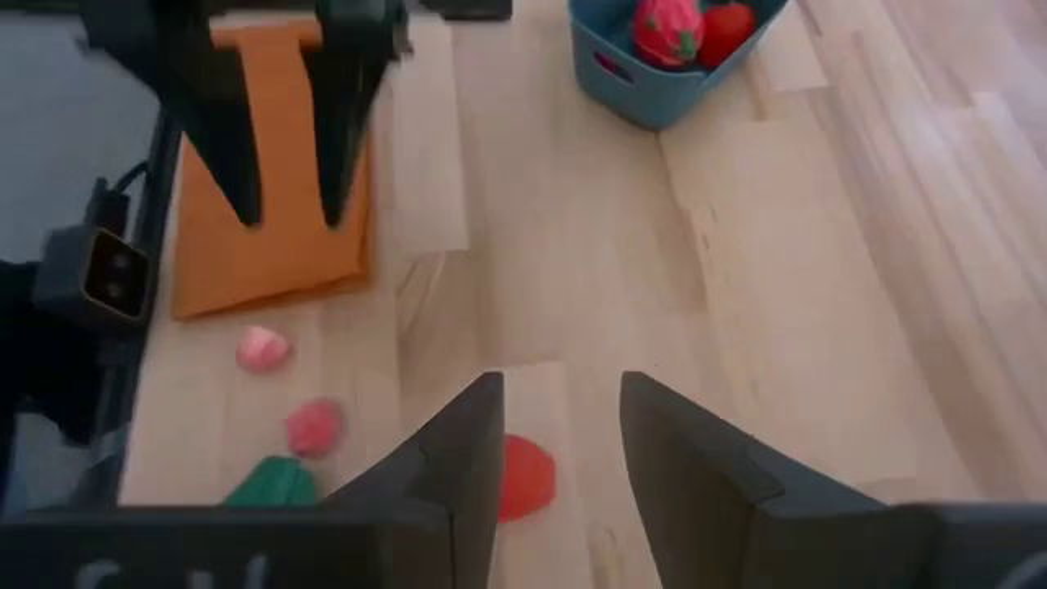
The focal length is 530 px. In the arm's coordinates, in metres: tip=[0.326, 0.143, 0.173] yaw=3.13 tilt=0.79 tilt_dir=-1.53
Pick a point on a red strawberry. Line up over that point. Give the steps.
Red strawberry: pixel (725, 33)
Where the gripper would land: (560, 481)
Offset right in the picture ≈ 0.122 m
Offset up in the picture ≈ 0.288 m
Picture right, in the arm's axes = (cos(yaw), sin(yaw)) = (cos(3.13), sin(3.13)) = (-1.000, 0.012)
Picture up, in the arm's axes = (-sin(yaw), cos(yaw)) = (-0.012, -1.000)
Move = offset right * picture right + offset up * picture up = 0.122 * (-1.000, 0.012) + 0.288 * (-0.012, -1.000) = (-0.125, -0.287) m
Goal = tip + move = (0.326, 0.143) + (-0.125, -0.287) = (0.201, -0.144) m
Distance to move = sqrt((-0.125)^2 + (-0.287)^2) = 0.313 m
Already lined up (within 0.02 m)? 0.313 >= 0.02, so no
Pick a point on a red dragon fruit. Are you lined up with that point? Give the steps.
Red dragon fruit: pixel (666, 23)
Where the gripper would land: (560, 481)
Offset right in the picture ≈ 0.078 m
Offset up in the picture ≈ 0.279 m
Picture right, in the arm's axes = (cos(yaw), sin(yaw)) = (cos(3.13), sin(3.13)) = (-1.000, 0.012)
Picture up, in the arm's axes = (-sin(yaw), cos(yaw)) = (-0.012, -1.000)
Move = offset right * picture right + offset up * picture up = 0.078 * (-1.000, 0.012) + 0.279 * (-0.012, -1.000) = (-0.081, -0.278) m
Goal = tip + move = (0.326, 0.143) + (-0.081, -0.278) = (0.245, -0.135) m
Distance to move = sqrt((-0.081)^2 + (-0.278)^2) = 0.290 m
Lined up (within 0.02 m)? 0.290 >= 0.02, so no
